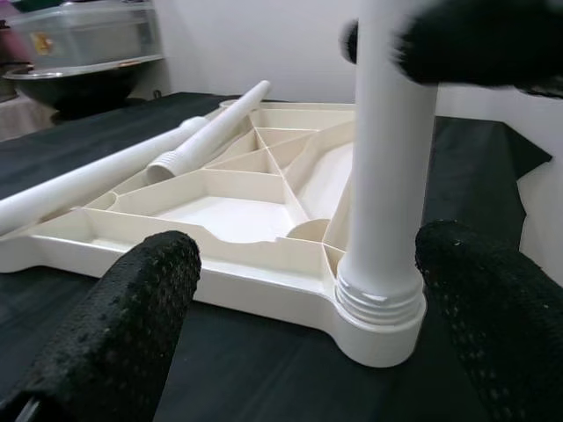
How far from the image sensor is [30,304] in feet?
0.835

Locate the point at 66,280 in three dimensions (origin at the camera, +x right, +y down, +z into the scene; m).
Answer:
(-0.172, 0.054, 0.278)

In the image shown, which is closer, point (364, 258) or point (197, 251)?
point (197, 251)

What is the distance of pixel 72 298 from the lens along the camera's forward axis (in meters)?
0.260

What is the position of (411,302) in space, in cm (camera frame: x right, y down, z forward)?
(6.5, 4.8, 18.7)

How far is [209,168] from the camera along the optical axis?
39.4 centimetres

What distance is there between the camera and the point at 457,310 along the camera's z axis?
0.081m

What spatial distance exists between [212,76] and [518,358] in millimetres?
920

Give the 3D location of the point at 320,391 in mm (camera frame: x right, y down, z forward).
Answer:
(18, 96, 189)

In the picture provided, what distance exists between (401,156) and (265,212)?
0.205 meters

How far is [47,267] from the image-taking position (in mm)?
293

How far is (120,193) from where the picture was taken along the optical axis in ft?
1.115

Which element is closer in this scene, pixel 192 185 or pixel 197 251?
pixel 197 251

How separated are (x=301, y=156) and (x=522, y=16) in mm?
341

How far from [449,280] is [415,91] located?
91 millimetres

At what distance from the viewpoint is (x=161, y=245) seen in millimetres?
84

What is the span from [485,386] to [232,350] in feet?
0.548

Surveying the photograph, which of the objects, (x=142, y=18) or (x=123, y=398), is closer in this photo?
(x=123, y=398)

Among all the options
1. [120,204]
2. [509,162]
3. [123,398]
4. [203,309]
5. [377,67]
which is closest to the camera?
[123,398]

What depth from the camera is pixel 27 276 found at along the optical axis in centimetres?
28.3

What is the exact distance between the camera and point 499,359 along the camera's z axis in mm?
68

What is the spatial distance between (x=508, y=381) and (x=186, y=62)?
0.988 meters

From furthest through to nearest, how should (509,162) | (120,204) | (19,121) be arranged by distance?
(19,121), (509,162), (120,204)
